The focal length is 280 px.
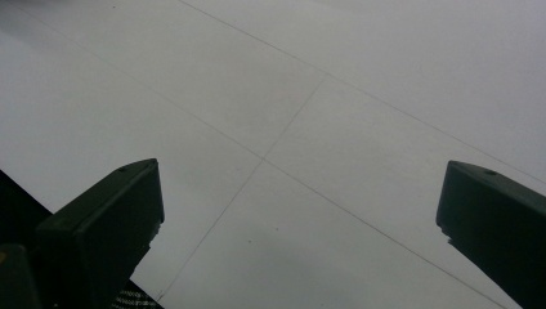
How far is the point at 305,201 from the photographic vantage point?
0.606ft

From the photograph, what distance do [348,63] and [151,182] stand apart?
200mm

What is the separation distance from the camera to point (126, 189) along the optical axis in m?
0.070

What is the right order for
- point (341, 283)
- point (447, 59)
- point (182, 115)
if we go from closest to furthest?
point (341, 283)
point (182, 115)
point (447, 59)

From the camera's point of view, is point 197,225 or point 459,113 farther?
point 459,113

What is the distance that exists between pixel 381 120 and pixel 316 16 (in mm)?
120

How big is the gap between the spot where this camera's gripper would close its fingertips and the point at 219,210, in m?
0.087

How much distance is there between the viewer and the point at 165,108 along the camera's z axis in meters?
0.215

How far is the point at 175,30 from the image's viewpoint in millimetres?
250

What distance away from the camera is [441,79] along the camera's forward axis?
0.227 metres

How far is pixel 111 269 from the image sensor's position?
64 millimetres

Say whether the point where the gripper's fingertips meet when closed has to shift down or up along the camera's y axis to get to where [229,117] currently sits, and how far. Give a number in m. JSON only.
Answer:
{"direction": "up", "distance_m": 0.037}

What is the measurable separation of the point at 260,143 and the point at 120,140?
0.337 feet

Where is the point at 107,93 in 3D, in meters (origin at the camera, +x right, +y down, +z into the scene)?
(-0.131, -0.049, 0.221)

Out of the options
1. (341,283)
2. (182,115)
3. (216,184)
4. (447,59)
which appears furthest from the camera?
(447,59)

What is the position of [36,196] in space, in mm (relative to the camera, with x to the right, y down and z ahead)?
(-158, 28, 186)

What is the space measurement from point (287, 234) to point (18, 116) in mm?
222

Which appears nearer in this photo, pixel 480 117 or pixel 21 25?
pixel 480 117

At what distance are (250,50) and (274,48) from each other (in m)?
0.021

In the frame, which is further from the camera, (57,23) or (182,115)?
(57,23)

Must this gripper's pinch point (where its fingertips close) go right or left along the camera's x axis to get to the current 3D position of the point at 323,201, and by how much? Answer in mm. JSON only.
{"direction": "right", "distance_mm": 25}

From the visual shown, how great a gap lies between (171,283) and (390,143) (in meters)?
0.173

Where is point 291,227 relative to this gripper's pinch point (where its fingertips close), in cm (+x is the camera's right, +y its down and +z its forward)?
(0.4, 3.8, 6.5)

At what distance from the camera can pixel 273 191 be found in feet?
0.615

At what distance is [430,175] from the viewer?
0.193 metres

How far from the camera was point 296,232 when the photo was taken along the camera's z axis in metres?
0.176

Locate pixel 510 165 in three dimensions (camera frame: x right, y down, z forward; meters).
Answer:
(0.169, 0.007, 0.197)
